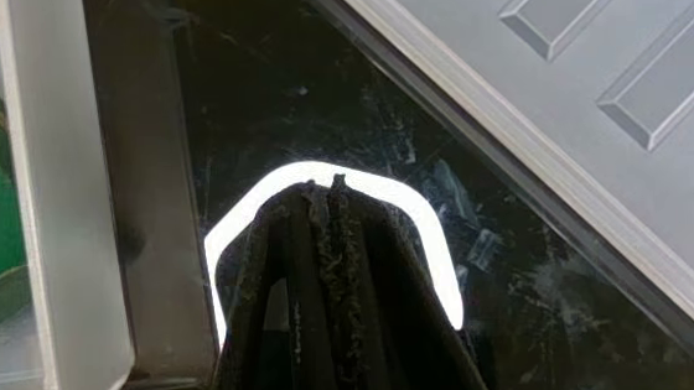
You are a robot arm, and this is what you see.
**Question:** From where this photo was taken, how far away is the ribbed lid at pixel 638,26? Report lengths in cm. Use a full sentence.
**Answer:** In camera coordinates, the ribbed lid at pixel 638,26 has a depth of 20.0 cm.

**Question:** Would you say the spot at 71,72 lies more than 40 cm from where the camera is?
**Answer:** nope

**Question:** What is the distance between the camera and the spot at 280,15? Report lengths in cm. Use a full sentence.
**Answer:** Seen from the camera, the spot at 280,15 lies at a depth of 21.0 cm.

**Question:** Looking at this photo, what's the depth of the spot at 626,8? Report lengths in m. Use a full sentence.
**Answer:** The distance from the camera to the spot at 626,8 is 0.201 m.

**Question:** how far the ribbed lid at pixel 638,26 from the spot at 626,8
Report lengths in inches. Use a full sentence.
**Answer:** The segment joining the ribbed lid at pixel 638,26 and the spot at 626,8 has a length of 0.2 in.

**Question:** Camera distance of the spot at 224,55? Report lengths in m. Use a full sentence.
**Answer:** Relative to the camera, the spot at 224,55 sits at a depth of 0.210 m.

